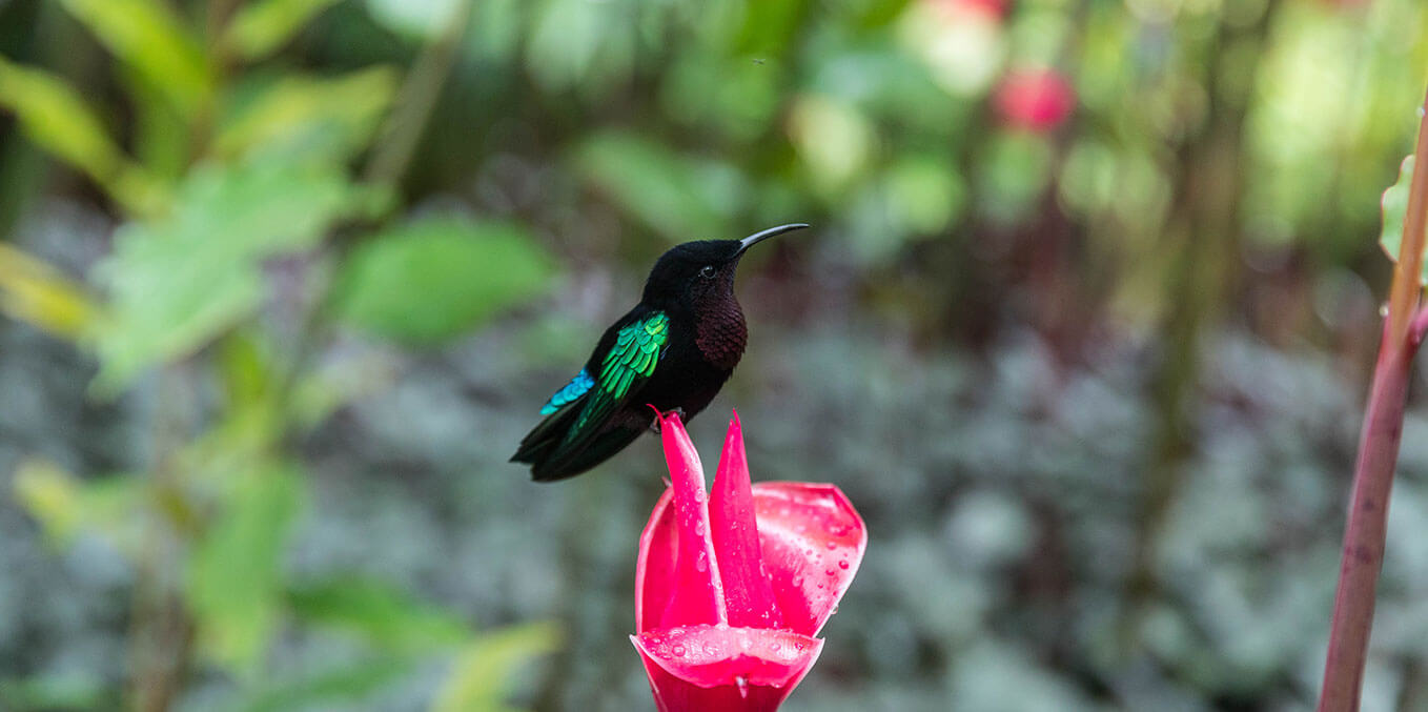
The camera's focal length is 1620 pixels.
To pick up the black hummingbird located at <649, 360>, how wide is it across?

About 1.3 inches, judging by the image.

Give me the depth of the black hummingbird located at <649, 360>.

Roughly 17.5 inches.

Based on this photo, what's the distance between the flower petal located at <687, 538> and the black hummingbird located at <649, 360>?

About 2.0 inches apart.

